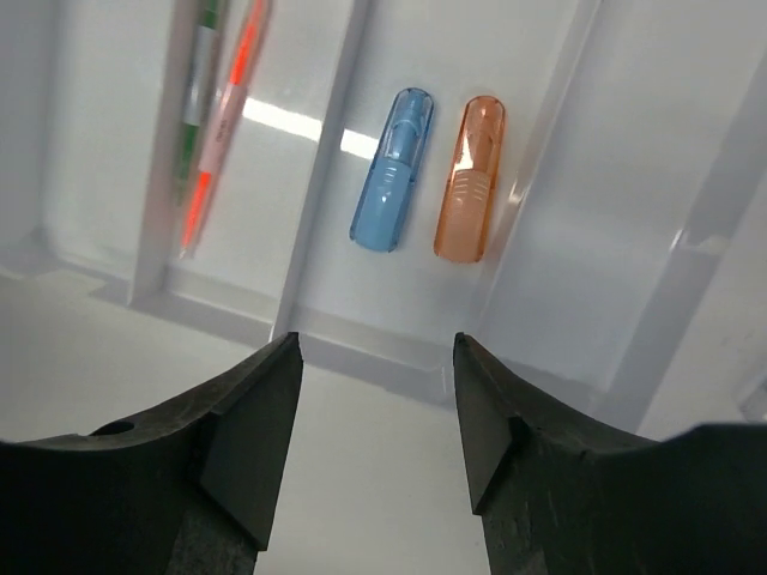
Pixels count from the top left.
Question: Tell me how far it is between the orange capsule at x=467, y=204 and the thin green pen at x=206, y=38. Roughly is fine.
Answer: 16 centimetres.

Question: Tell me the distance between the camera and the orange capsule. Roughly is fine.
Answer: 24 centimetres.

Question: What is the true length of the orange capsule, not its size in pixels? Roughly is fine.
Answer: 9 centimetres.

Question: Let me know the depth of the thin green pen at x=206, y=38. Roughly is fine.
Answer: 24 centimetres.

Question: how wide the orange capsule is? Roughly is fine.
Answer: 2 centimetres.

